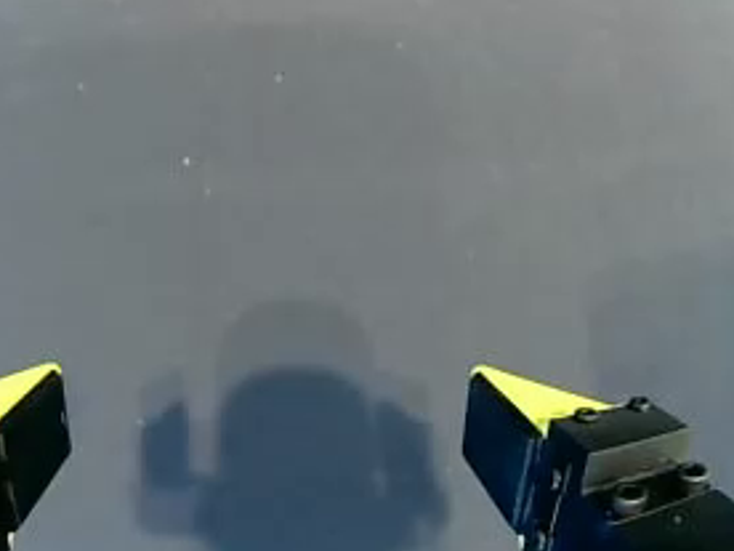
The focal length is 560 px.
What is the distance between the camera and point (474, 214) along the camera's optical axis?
0.875 feet

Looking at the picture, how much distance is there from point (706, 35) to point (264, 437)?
1.185ft

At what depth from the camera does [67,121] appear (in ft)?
0.82

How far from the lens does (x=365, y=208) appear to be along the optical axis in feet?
0.86

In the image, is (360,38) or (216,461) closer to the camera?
(216,461)

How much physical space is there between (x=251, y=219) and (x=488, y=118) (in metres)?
0.13

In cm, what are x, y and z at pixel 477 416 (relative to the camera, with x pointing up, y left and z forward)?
(-3.1, -2.5, 12.0)

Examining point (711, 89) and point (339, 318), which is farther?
point (711, 89)

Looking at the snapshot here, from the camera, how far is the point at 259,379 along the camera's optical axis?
0.24 metres

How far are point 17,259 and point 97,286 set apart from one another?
0.05 metres

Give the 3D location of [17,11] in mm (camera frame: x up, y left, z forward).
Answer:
(150, 202, 253)

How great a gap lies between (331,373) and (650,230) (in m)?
0.18

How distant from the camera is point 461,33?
0.28 metres

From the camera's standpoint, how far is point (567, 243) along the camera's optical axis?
0.27 meters

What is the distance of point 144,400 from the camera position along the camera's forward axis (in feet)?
0.78

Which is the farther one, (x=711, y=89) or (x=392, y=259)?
(x=711, y=89)

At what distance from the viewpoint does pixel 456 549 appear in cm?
24.4

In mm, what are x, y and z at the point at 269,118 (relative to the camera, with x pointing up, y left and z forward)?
(76, 47, 262)

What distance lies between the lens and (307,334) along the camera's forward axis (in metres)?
0.25

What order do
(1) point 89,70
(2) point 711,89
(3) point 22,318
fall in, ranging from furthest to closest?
(2) point 711,89 > (1) point 89,70 > (3) point 22,318

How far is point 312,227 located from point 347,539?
147 millimetres

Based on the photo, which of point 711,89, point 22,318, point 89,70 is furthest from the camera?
point 711,89

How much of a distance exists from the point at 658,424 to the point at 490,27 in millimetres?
256
